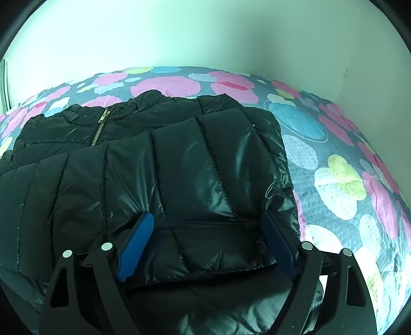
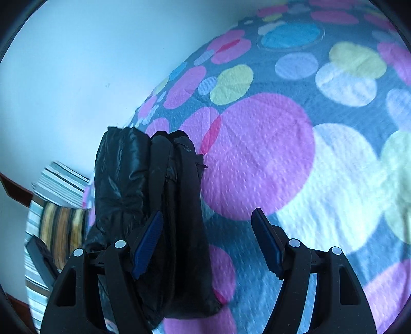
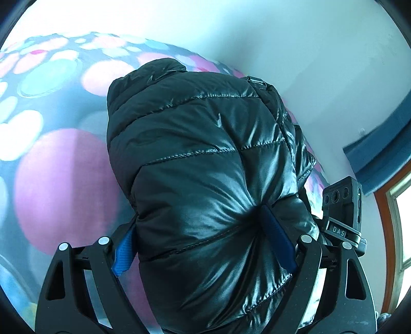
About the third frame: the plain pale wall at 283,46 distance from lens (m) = 0.598
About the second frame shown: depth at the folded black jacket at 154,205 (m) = 0.139
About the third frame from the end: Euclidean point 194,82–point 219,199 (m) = 0.330
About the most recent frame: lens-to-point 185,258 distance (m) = 0.077
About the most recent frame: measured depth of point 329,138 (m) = 0.670
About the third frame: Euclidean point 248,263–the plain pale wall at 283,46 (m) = 0.956
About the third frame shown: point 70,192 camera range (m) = 0.136
